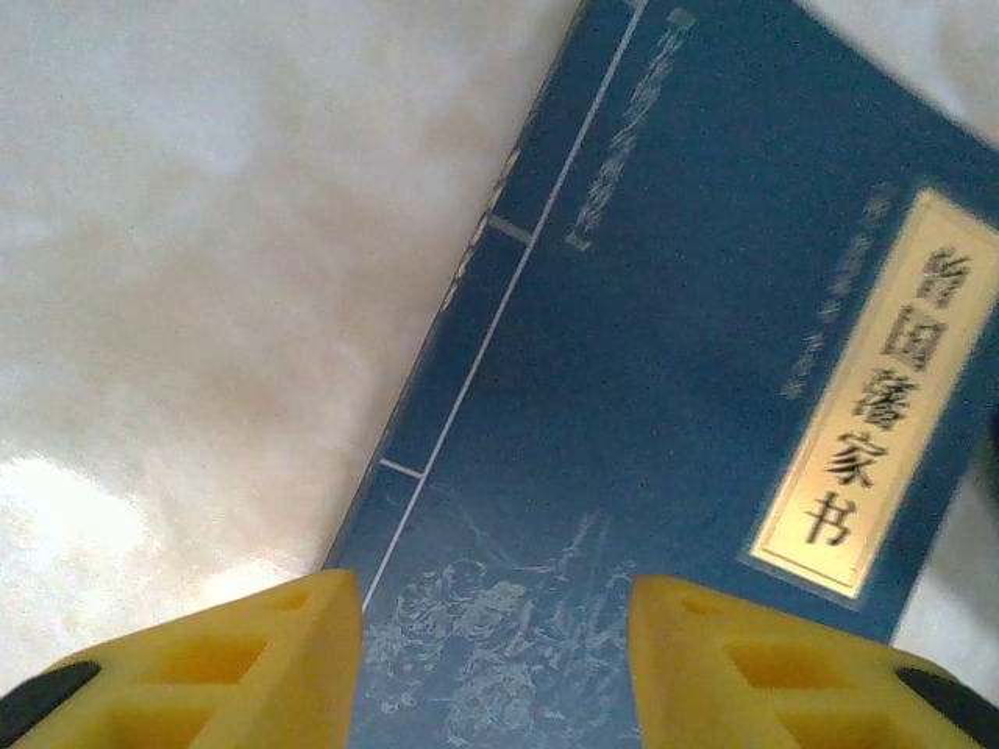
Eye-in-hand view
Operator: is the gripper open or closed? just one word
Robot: open
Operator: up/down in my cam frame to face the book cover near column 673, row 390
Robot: up
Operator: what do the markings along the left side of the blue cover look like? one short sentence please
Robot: there's a long pale line with short crossing lines, like traditional stitched binding.
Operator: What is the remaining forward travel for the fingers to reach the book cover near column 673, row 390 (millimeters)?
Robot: 47 millimetres
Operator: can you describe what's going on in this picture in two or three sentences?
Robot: a dark blue book with a gold title label in chinese characters lies at an angle on a pale, mottled, shiny surface. two yellow gripper fingers reach in from the bottom corners, in front of the book. part of something dark is just visible at the right edge.
